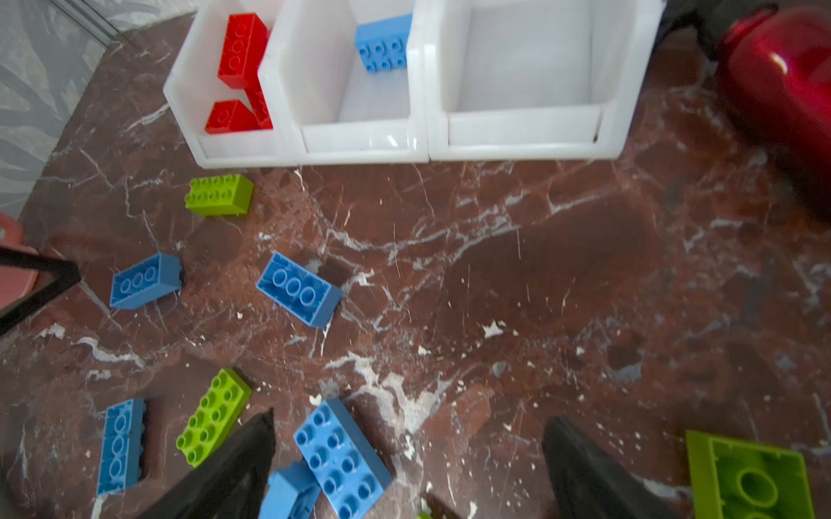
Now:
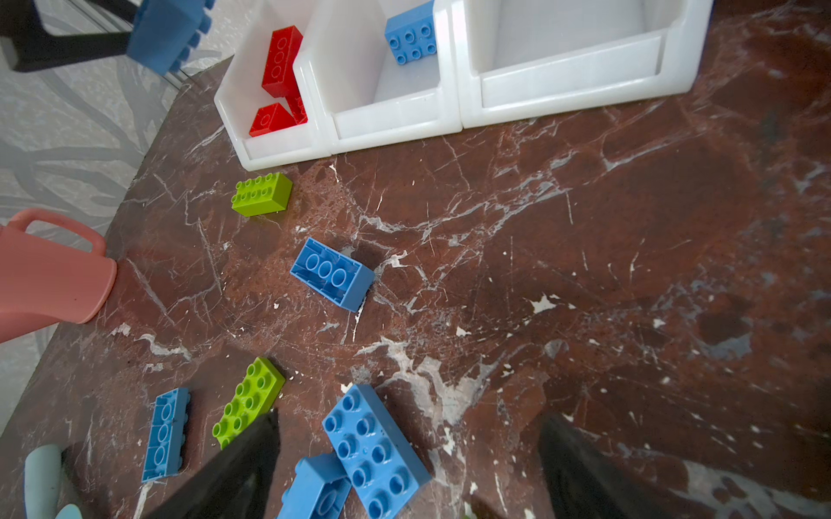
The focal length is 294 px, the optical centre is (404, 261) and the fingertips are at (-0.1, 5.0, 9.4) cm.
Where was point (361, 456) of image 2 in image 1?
[331, 466]
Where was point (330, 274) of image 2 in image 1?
[299, 291]
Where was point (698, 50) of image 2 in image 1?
[628, 121]
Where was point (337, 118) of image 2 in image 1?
[305, 131]
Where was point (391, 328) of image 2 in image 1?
[358, 344]
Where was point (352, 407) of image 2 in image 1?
[322, 422]
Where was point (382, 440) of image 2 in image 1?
[350, 452]
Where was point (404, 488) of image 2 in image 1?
[370, 493]
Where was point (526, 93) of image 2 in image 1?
[488, 139]
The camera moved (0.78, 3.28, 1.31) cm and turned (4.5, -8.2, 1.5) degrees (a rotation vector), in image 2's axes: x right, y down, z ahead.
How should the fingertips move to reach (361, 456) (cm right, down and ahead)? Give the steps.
In image 1: (331, 466)
Lens distortion: small
With the camera's turn undone = (331, 466) rotated by (-4.5, 8.2, -1.5) degrees = (377, 498)
Shift in y = 498 - 456 = 42 px
Pixels from centre = 498 - 261 = 237 px
Depth = (focal length × move down - pixels from centre × move ahead) / shift = (294 × 3.28 - 237 × 1.31) / 42 = (964.32 - 310.47) / 42 = 653.85 / 42 = 15.6 cm
Right of the camera ≈ -2.3 cm
Down from the camera ≈ 9.7 cm
From the fingertips = (right, down, depth) - fingertips = (-2.3, 9.7, 15.6) - (-0.1, 5.0, 9.4) = (-2.2, 4.7, 6.2) cm
Between the fingers? no
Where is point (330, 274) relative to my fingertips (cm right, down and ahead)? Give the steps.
In image 1: (299, 291)
Lens distortion: small
With the camera's turn undone = (299, 291) rotated by (-4.5, 8.2, -1.5) degrees = (345, 315)
Shift in y = 315 - 274 = 41 px
Pixels from centre = 315 - 261 = 54 px
Depth = (focal length × move down - pixels from centre × move ahead) / shift = (294 × 3.28 - 54 × 1.31) / 41 = (964.32 - 70.74) / 41 = 893.58 / 41 = 21.8 cm
Right of the camera = (x - centre x) × depth / focal length = (330 - 404) × 21.8 / 294 = -5.5 cm
Down from the camera = (y - centre y) × depth / focal length = (274 - 261) × 21.8 / 294 = 1.0 cm
From the fingertips = (right, down, depth) - fingertips = (-5.5, 1.0, 21.8) - (-0.1, 5.0, 9.4) = (-5.4, -4.0, 12.4) cm
Between the fingers? no
